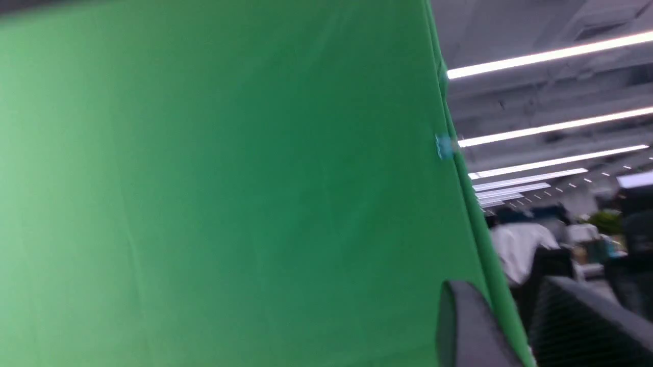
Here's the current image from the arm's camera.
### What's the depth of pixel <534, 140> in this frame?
432.8 centimetres

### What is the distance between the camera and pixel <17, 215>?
39.6 centimetres

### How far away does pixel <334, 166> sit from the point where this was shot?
36.1 centimetres

